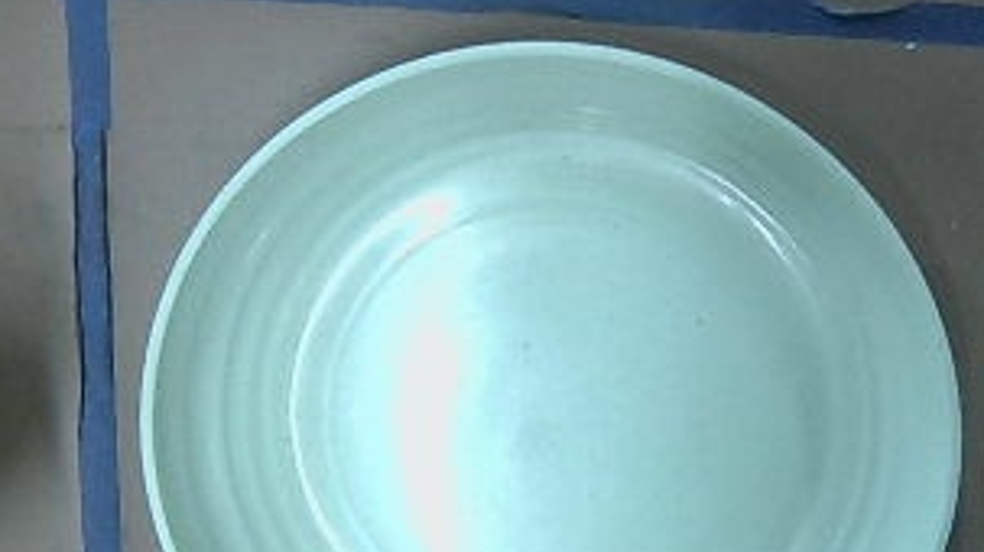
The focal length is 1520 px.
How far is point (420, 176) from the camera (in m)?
0.364
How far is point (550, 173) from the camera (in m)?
0.366
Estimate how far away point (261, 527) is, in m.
0.387
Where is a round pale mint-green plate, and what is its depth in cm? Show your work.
Position in the image: (553, 414)
Opposite edges: (144, 430), (956, 430)
Size in pixels = 956 - 144 = 812 px
Actual size ≈ 19.7 cm
Distance from the camera = focal length · actual size / size in pixels = 1520 · 19.7 / 812 = 36.9 cm
